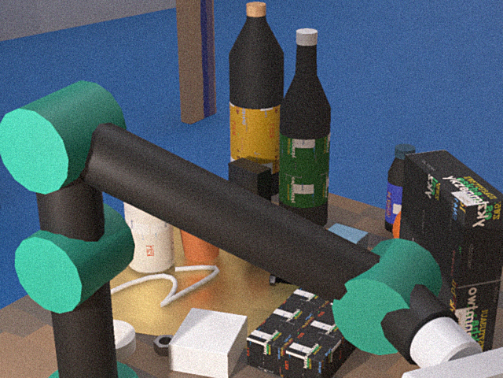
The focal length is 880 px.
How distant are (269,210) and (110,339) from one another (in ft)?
0.751

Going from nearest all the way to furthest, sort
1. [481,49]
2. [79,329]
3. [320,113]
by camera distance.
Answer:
[79,329]
[320,113]
[481,49]

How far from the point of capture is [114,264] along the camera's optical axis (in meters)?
0.883

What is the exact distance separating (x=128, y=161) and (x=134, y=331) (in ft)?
1.096

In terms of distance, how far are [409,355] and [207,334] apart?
301 mm

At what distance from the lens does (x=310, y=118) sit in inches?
50.21

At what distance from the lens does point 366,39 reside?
4523 mm

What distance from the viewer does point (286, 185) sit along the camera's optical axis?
1333mm

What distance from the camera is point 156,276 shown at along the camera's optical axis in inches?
48.19

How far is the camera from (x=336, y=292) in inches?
33.15

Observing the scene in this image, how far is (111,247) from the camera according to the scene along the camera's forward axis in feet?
2.875

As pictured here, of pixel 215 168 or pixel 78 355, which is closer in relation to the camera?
pixel 78 355

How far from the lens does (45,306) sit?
87.5cm

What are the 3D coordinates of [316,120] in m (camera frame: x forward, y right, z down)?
(1.279, 0.094, -0.098)

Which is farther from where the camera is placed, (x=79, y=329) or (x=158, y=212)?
(x=79, y=329)

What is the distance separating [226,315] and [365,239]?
0.910ft

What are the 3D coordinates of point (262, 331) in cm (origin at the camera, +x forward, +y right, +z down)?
(104.1, 1.3, 16.7)
